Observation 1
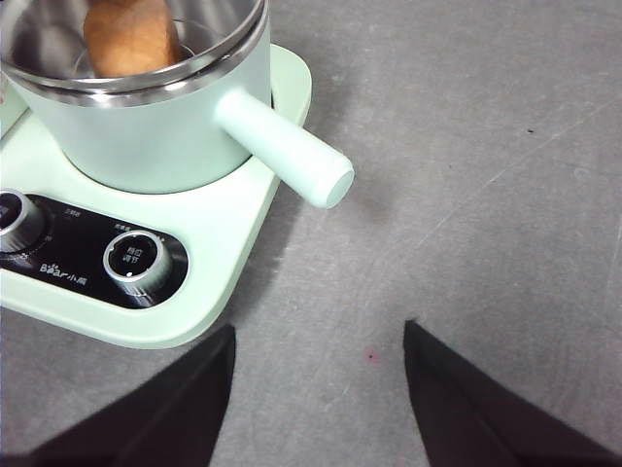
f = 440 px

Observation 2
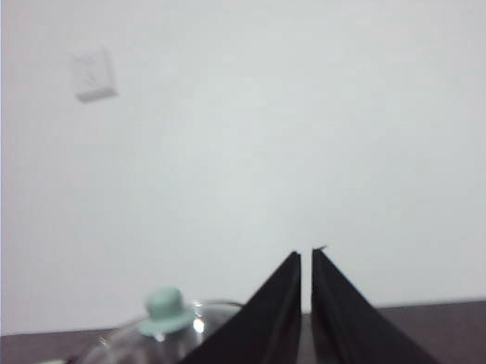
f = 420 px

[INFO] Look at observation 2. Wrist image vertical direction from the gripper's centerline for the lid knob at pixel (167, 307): down
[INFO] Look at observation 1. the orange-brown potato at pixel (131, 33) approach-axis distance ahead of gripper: 160 mm
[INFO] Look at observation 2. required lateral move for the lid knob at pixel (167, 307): left
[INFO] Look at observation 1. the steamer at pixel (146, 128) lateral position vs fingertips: left 94 mm
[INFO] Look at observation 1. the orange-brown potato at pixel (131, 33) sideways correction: left 103 mm
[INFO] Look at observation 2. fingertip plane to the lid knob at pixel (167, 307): 190 mm
